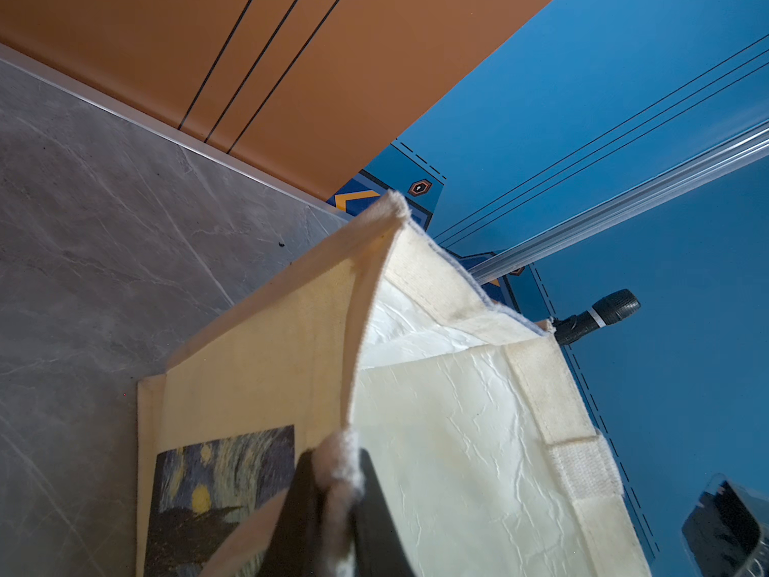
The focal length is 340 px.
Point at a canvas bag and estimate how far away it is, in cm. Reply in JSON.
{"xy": [443, 426], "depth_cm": 25.6}
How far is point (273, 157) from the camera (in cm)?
54.6
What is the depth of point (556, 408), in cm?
23.5
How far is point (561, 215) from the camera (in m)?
0.85
